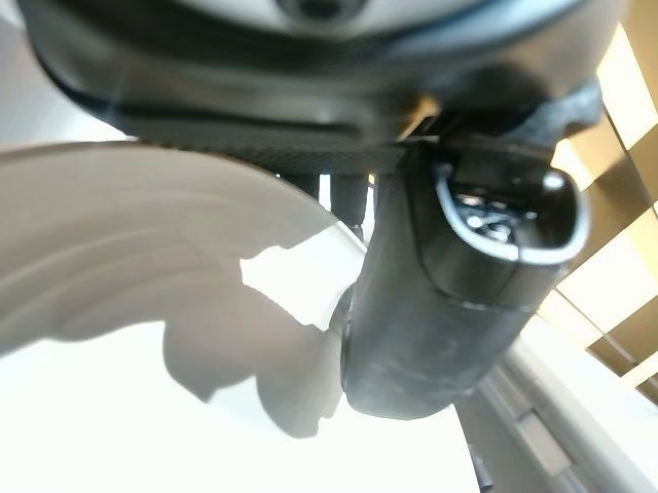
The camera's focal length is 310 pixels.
Comparing point [78, 340] and point [555, 43], the smaller distance from the camera belongs to point [555, 43].
The range from the camera to point [339, 61] is 4.6 centimetres.
Point [241, 248] lies at roughly 10.7 centimetres from the camera.
Point [523, 71] is at a depth of 4.6 centimetres.
From where the picture was taken, point [290, 151] is about 7.4 centimetres away.
distance from point [339, 61] to point [523, 71] is roughly 2.7 centimetres
Looking through the camera, point [544, 233] is about 5.3 centimetres away.
